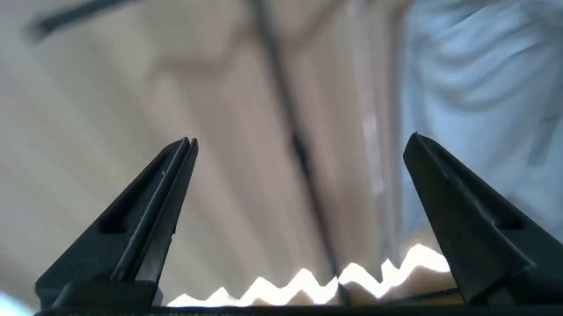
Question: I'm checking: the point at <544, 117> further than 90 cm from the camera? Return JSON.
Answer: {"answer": false}

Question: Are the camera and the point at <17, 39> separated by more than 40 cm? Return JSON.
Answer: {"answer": true}

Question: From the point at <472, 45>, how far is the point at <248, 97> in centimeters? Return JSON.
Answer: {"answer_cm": 43.1}

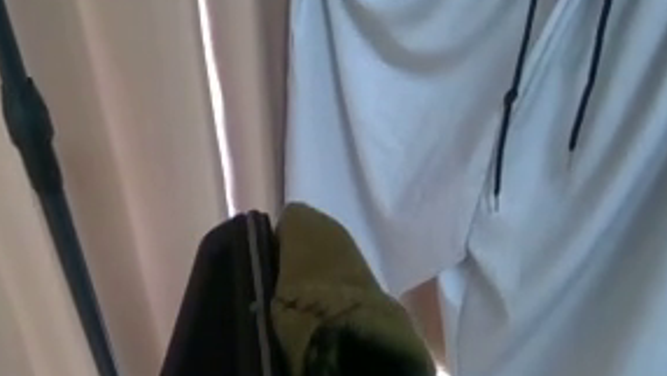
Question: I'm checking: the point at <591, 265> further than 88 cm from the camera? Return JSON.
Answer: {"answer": false}

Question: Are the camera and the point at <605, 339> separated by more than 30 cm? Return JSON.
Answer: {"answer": true}

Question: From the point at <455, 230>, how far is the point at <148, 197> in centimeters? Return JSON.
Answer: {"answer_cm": 39.0}

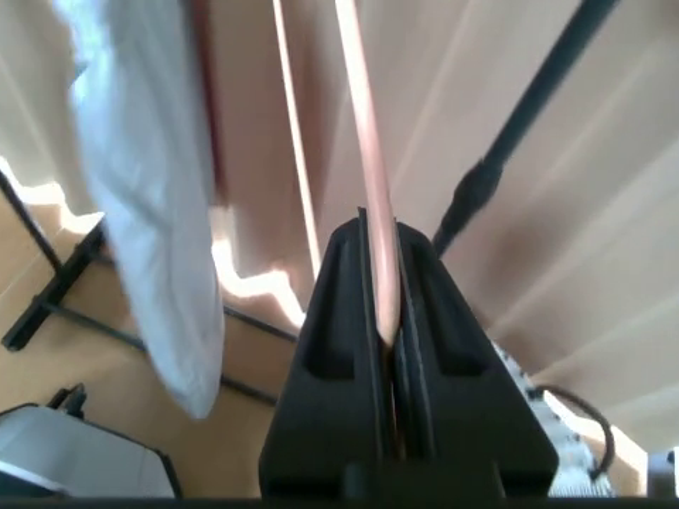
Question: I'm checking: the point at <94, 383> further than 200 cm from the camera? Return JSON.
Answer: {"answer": false}

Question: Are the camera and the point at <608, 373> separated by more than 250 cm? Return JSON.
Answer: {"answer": false}

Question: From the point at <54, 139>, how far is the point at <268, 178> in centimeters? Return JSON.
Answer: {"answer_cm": 51.2}

